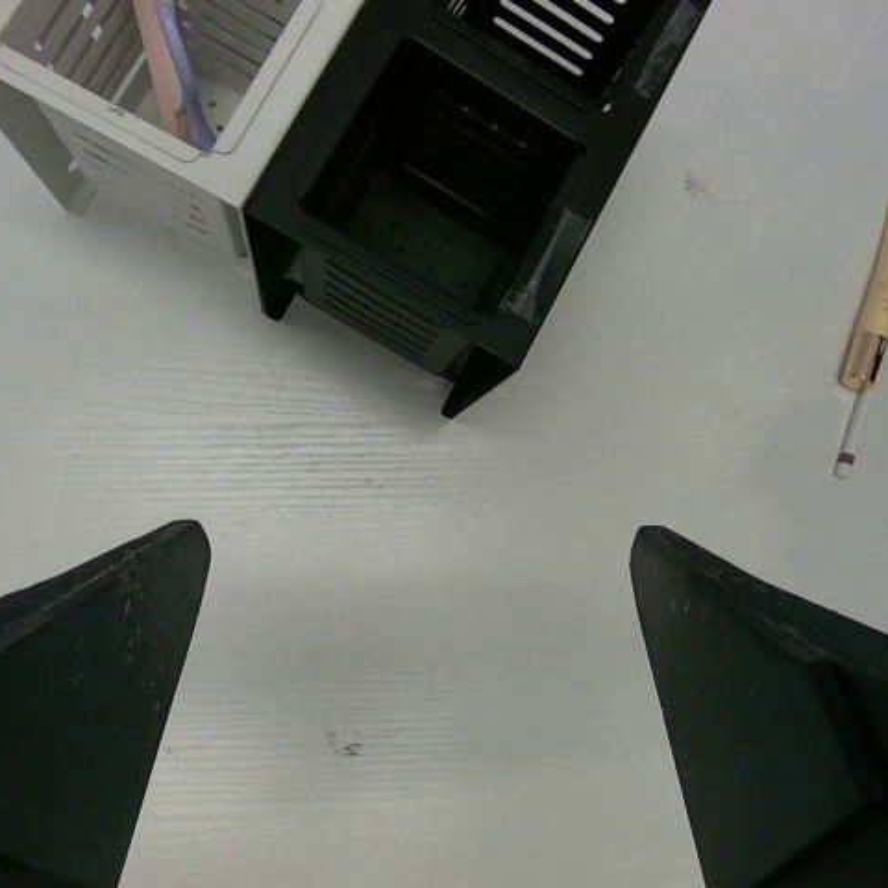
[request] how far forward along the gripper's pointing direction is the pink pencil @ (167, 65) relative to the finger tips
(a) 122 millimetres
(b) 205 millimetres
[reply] (b) 205 millimetres
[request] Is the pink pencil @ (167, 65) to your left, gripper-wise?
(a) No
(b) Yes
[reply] (b) Yes
